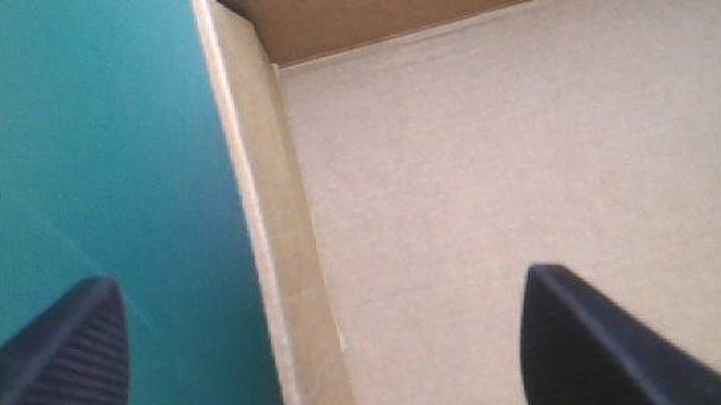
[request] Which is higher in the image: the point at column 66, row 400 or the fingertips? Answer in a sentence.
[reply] The fingertips are higher in the image.
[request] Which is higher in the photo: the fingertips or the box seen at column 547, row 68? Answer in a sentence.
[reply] The box seen at column 547, row 68 is higher in the photo.
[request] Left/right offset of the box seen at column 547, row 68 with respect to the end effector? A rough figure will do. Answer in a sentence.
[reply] The left/right displacement of the box relative to the tool tip is 92 mm right.
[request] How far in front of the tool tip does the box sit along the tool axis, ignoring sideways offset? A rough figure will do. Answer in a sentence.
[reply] In the pointing direction, the distance still to close between the jaws and the box is 183 mm.
